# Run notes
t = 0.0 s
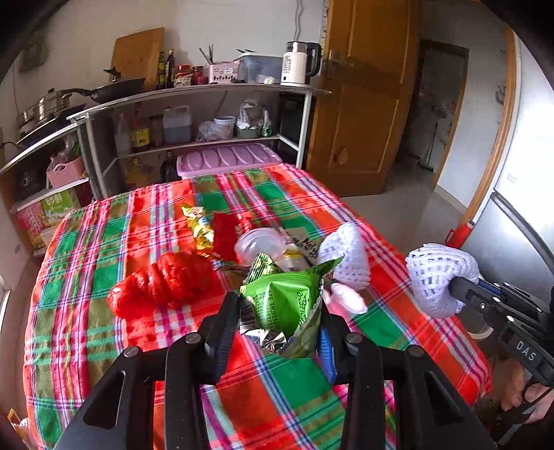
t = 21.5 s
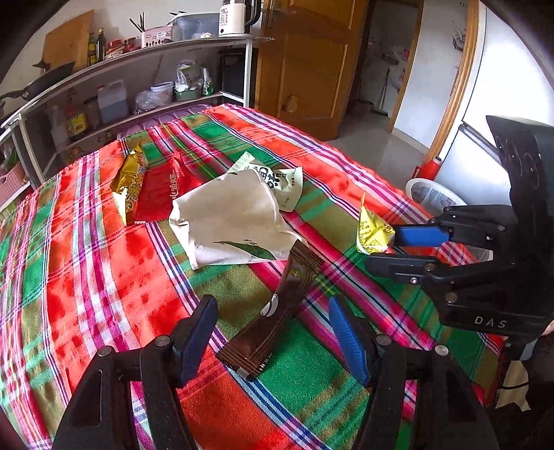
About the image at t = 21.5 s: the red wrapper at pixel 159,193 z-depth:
7 in
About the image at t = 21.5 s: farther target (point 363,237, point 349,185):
point 349,185
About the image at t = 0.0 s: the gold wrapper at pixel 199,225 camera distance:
11 in
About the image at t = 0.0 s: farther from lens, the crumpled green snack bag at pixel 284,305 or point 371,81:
point 371,81
